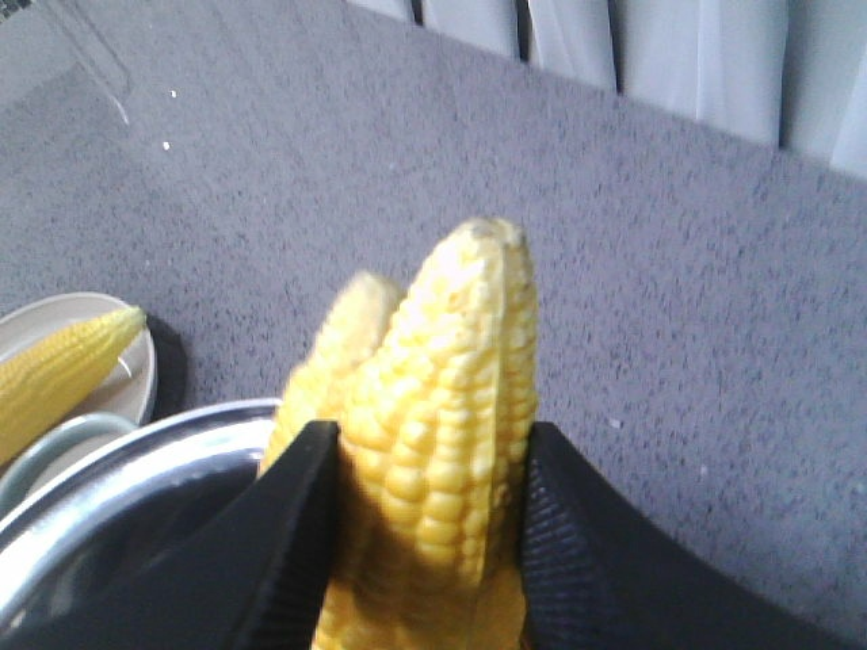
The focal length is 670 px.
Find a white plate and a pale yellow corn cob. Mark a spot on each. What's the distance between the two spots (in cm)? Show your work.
White plate: at (128, 392), depth ≈ 41.4 cm
Pale yellow corn cob: at (56, 373), depth ≈ 39.7 cm
Gap in the image plane ≈ 3.7 cm
Depth gap = 41.4 − 39.7 = 1.7 cm
Total distance = √(gap in the image plane² + depth gap²) = √(3.7² + 1.7²) = 4.1 cm
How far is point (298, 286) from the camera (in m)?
0.450
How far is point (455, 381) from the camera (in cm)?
9.9
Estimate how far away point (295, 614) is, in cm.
8.1
